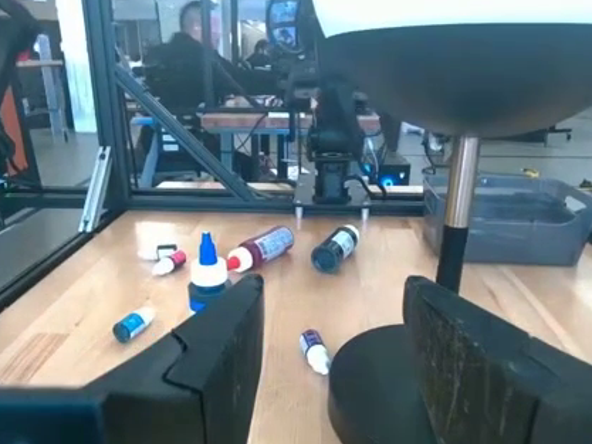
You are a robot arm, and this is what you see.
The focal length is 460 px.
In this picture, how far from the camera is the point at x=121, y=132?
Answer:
About 0.780 m
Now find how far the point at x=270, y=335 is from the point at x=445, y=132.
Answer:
About 0.259 m
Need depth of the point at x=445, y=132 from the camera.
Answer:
About 0.254 m
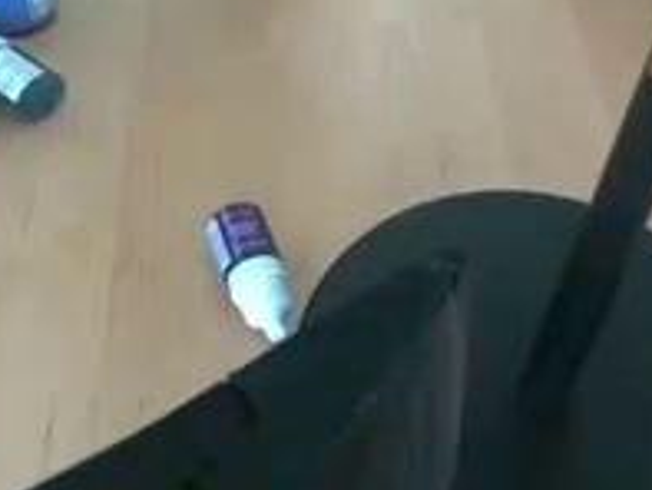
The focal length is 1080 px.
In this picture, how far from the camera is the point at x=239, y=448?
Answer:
About 0.071 m
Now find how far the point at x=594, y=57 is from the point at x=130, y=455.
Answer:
About 0.429 m
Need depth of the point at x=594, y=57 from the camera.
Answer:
About 0.469 m
